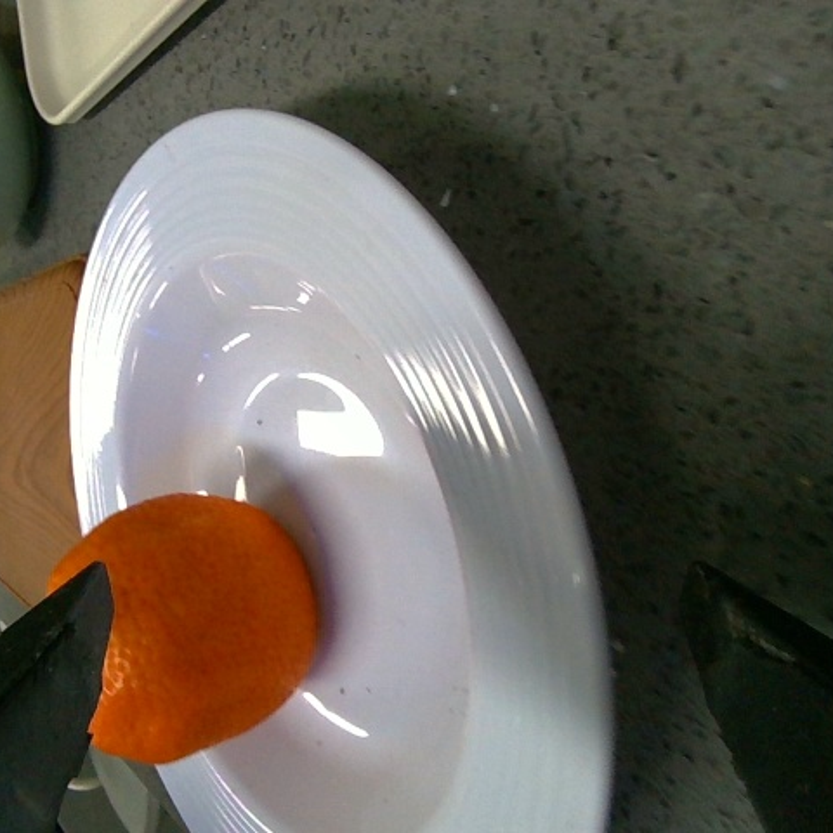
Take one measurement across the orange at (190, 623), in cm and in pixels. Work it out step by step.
Physical span ≈ 6.6 cm
Endpoints: (155, 498), (223, 738)
Apparent span = √((223 − 155)² + (738 − 498)²) = 249 px
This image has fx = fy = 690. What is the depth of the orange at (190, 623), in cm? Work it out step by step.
Depth = focal length × physical span / apparent span = 690 × 6.6 / 249 = 18.3 cm
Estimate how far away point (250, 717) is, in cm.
18.1
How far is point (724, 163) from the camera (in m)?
0.105
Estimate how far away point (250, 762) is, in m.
0.209
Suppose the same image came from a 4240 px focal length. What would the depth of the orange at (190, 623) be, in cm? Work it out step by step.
Depth = focal length × physical span / apparent span = 4240 × 6.6 / 249 = 112.4 cm
